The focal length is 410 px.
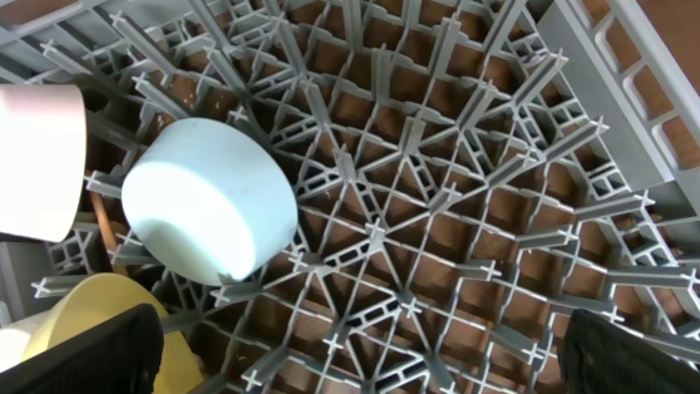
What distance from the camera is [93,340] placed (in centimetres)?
7.6

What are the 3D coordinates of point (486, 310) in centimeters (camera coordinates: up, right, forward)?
(-9.0, 10.8, 32.0)

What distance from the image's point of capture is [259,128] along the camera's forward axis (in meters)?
0.352

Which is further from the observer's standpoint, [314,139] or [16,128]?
[314,139]

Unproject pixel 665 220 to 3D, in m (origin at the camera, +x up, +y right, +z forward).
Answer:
(-0.018, 0.241, 0.304)

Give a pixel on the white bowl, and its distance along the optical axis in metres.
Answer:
[29,158], 0.264 metres

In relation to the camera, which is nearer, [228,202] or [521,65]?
[228,202]

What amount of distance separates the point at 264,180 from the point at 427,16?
0.221 metres

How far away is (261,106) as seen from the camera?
14.19 inches

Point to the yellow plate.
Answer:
[97, 318]

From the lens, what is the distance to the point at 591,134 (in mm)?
279

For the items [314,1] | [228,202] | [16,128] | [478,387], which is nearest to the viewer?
[228,202]

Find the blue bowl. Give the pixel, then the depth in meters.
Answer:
(212,208), 0.242 meters

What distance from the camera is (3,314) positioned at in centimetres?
28.8

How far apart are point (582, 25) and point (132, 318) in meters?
0.333

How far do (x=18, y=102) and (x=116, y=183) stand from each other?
7.7cm

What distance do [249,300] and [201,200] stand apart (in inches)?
4.78

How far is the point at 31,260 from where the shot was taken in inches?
12.83

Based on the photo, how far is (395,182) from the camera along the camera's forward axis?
33.4cm

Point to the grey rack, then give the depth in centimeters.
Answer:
(462, 158), 33.8 centimeters

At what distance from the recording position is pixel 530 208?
0.325m
